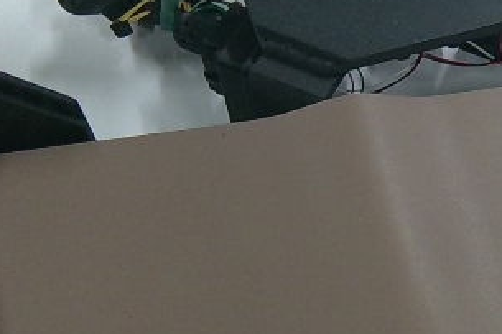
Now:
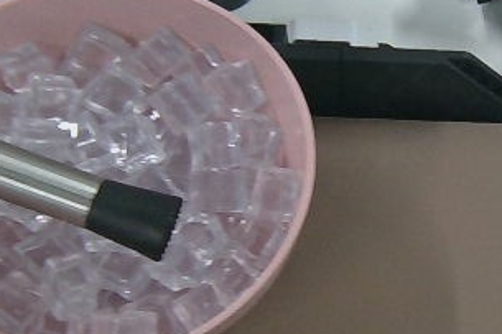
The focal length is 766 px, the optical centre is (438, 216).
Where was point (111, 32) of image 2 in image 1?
out of view
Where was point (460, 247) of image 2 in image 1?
[13, 284]
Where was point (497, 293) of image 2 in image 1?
[56, 327]
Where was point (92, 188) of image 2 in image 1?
out of view
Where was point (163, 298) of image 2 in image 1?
out of view
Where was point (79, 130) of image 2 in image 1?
out of view
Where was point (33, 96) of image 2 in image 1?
out of view
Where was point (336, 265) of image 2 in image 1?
out of view
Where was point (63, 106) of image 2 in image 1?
out of view
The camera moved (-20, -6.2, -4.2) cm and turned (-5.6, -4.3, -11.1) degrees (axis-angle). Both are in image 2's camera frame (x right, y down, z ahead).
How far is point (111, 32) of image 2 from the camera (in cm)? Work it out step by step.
Match in image 1: out of view, so can't triangulate
Depth by eye ≈ 40.6 cm
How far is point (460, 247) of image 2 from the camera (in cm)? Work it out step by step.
Match in image 1: (13, 284)
Lens distortion: small
With the camera's turn undone = (13, 284) rotated by (5.6, 4.3, 11.1) degrees = (87, 134)
Shift in x = 87 - 460 = -373 px
Pixels from centre = 87 - 438 = -351 px
Depth = (focal length · move right - pixels from centre · move ahead) / shift = (766 · (-20) - (-351) · (-4.2)) / (-373) = (-15320 - 1474.2) / (-373) = -16794.2 / (-373) = 45.0 cm
